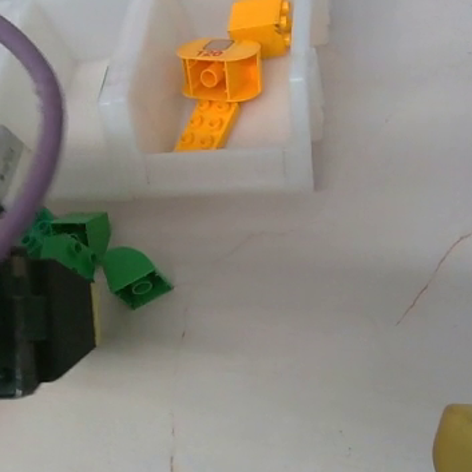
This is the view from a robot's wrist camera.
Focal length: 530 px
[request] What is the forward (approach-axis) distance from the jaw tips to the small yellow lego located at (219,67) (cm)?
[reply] 31.5
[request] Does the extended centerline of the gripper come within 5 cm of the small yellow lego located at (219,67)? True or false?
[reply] true
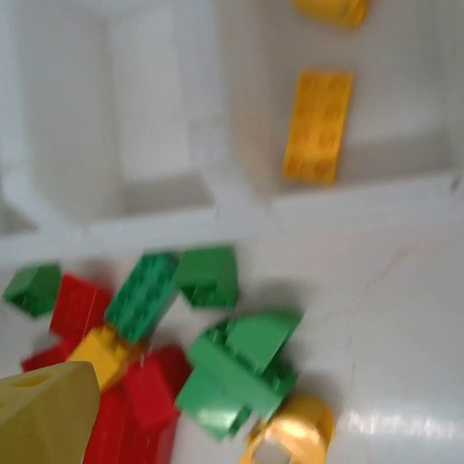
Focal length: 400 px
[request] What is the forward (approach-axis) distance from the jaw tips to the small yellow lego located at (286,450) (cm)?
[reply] 8.1
